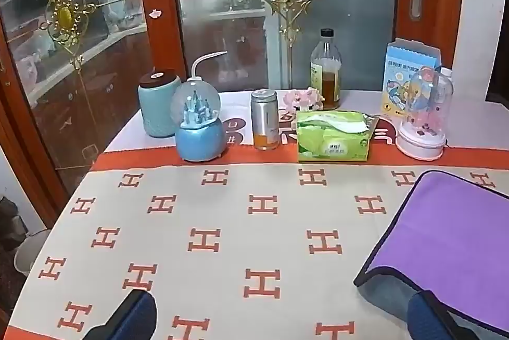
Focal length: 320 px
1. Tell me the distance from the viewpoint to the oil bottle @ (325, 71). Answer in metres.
0.699m
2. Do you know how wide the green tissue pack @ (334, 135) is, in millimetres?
138mm
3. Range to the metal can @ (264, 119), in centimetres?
59.9cm
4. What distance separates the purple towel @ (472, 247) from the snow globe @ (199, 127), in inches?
20.3in
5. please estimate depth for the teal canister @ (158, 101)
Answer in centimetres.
63.5cm
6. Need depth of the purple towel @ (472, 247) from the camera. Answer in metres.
0.426m
